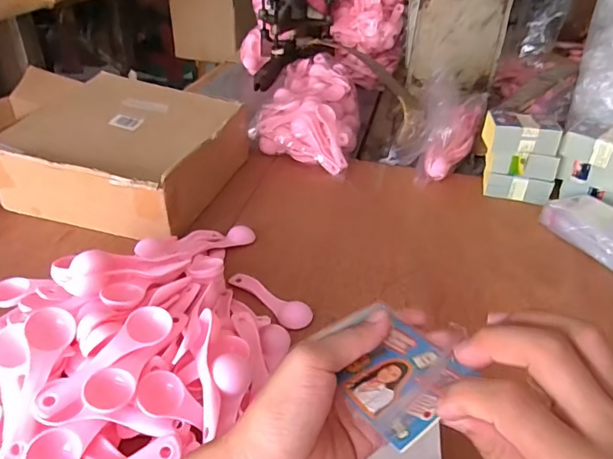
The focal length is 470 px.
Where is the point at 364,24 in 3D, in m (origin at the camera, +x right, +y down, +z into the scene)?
(0.139, -0.492, 1.132)

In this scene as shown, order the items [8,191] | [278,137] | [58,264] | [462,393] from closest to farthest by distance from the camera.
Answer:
[462,393] < [58,264] < [8,191] < [278,137]

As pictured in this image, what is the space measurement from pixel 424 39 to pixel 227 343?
2.701 feet

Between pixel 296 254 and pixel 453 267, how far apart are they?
0.669ft

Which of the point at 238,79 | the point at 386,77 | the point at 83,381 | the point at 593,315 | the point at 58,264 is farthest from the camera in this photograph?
the point at 238,79

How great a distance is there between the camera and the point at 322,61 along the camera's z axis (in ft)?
3.304

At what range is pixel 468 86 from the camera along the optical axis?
1.028 metres

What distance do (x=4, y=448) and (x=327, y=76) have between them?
816 millimetres

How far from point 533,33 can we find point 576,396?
3.519ft

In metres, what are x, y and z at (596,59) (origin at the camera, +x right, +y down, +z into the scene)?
(0.438, -0.258, 0.704)

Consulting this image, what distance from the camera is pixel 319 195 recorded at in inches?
29.46

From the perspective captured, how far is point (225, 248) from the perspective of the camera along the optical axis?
24.14 inches

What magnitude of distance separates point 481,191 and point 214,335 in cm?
53.2

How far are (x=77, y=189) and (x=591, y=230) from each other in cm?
67.8

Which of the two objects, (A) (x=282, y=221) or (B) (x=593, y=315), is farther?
(A) (x=282, y=221)

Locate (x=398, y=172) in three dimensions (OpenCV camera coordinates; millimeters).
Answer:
(157, -96, 801)

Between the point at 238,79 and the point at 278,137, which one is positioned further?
the point at 238,79

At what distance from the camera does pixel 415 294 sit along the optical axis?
561 millimetres

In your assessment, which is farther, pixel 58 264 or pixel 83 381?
pixel 58 264

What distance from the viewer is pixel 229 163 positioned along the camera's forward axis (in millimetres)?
767

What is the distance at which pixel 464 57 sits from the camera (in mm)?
1001

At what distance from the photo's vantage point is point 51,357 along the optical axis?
37.8 cm

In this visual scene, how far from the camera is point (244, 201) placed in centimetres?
72.6
